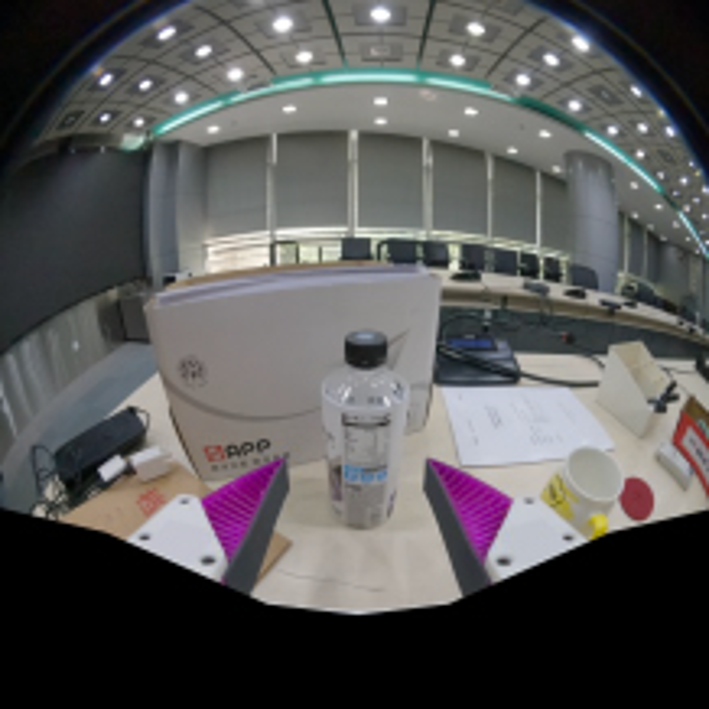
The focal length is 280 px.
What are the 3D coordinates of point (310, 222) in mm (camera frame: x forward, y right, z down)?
(4468, -759, -2256)

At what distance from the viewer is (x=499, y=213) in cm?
464.0

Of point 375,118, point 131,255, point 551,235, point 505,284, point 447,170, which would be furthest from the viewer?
point 551,235

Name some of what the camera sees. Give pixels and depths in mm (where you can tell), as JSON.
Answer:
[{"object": "clear plastic water bottle", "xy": [365, 430]}, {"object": "white paper cup", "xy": [587, 489]}, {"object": "white cardboard box", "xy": [281, 372], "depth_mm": 268}, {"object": "light wooden table", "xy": [359, 561], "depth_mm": 209}]

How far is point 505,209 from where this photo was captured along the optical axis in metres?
4.61

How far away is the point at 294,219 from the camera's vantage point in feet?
14.46

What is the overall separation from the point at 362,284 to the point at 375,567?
0.873ft

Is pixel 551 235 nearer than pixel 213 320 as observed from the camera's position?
No

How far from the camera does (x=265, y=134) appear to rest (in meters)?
3.56

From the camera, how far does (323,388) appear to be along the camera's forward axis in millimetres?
207

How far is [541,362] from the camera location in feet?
1.93

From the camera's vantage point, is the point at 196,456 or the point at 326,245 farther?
the point at 326,245

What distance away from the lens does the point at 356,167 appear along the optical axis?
413.0 cm

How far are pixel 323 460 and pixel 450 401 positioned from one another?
23.7 centimetres

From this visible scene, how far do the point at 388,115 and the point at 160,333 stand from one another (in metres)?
4.57

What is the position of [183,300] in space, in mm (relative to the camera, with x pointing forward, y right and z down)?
(214, -150, -47)

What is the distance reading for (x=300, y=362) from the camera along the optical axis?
0.27 m

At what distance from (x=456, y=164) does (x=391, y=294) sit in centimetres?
558.3
